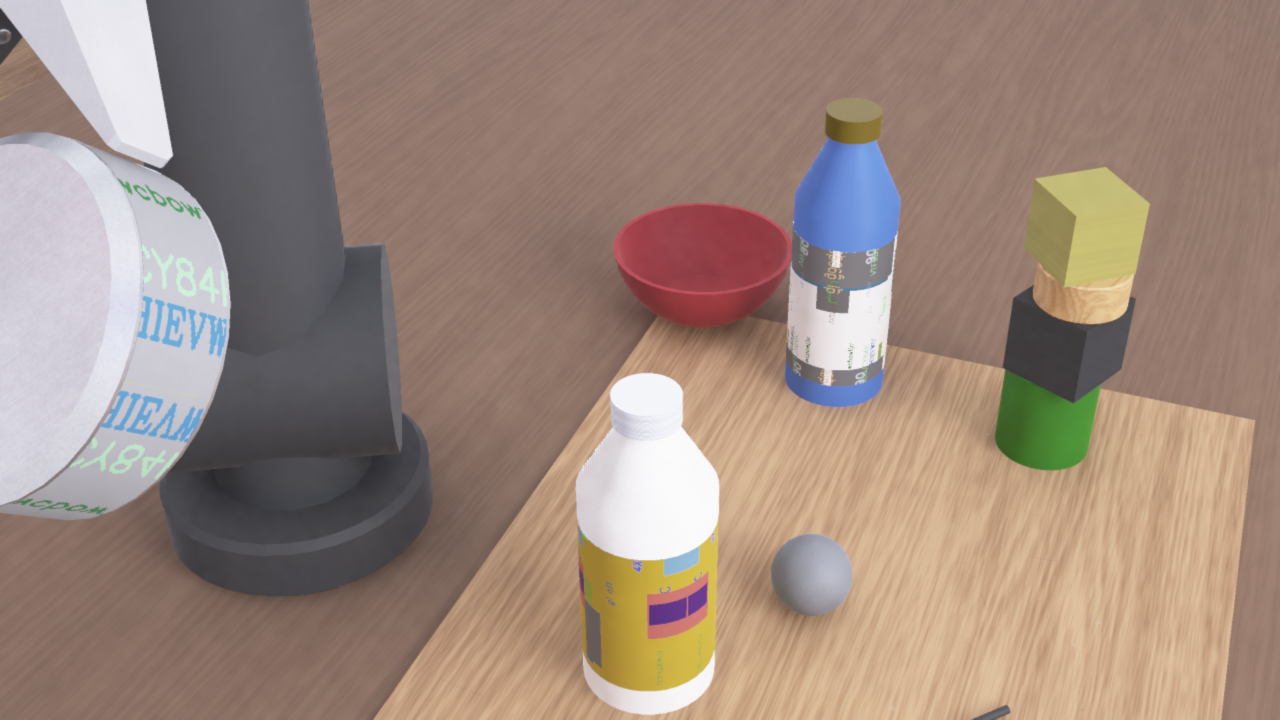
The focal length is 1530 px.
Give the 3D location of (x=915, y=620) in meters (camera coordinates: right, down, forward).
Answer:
(0.135, 0.127, 0.749)

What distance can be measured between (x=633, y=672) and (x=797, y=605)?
0.311 feet

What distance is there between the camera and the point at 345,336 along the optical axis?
719mm

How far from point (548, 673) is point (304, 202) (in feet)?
0.806

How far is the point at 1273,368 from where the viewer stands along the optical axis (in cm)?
92.6

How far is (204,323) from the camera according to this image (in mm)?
335

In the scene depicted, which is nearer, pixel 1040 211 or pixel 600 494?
pixel 600 494

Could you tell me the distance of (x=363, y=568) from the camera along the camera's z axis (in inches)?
30.44

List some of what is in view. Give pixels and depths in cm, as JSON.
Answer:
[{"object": "cube", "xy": [1063, 348], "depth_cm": 79.3}, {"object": "bottle", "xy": [647, 554], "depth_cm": 64.5}]

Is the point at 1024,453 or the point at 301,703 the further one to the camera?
the point at 1024,453

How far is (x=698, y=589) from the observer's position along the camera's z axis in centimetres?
66.9

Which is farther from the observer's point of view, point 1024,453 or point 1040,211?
point 1024,453

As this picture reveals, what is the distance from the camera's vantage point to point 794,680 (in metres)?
0.718

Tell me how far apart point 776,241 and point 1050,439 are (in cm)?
23.3

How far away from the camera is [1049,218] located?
0.773 metres

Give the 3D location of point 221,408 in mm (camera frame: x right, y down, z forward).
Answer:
(-196, 23, 718)

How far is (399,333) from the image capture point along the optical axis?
965 mm

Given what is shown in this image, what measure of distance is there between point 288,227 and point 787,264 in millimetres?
357
